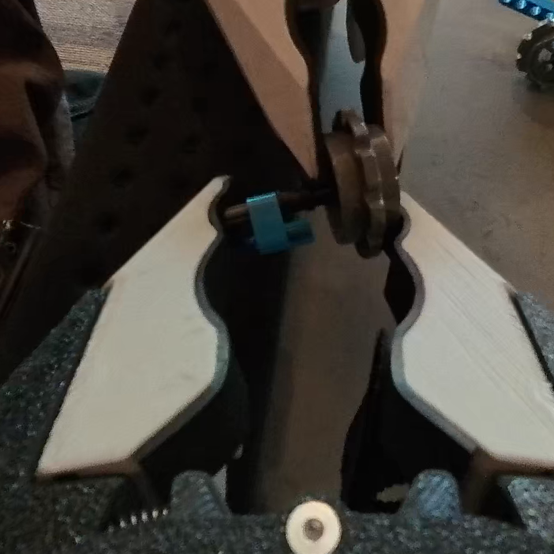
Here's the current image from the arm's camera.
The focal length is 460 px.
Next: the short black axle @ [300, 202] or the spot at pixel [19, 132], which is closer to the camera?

the short black axle @ [300, 202]

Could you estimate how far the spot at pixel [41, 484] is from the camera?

6.6 centimeters

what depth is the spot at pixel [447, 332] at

8.1 centimeters

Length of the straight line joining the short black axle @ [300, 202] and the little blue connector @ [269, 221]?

1.0 centimeters

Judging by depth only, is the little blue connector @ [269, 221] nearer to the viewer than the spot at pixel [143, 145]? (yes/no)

yes

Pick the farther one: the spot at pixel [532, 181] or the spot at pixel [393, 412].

the spot at pixel [532, 181]

